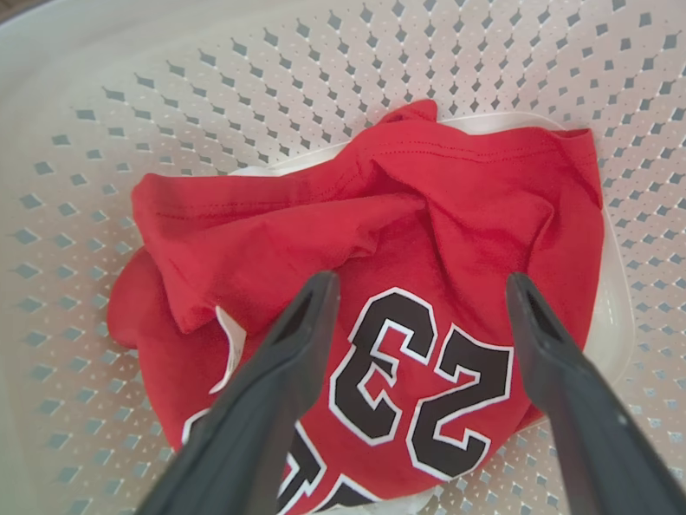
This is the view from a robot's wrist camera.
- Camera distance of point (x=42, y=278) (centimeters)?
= 18.2
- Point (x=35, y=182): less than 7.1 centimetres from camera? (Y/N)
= N
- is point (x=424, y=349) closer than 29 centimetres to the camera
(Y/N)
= Y
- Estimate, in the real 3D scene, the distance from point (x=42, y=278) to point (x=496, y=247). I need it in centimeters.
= 20.9
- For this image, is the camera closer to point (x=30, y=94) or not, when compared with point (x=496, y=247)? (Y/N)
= Y
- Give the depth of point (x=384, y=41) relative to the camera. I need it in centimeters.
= 18.1
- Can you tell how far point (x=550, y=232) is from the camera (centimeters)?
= 22.4
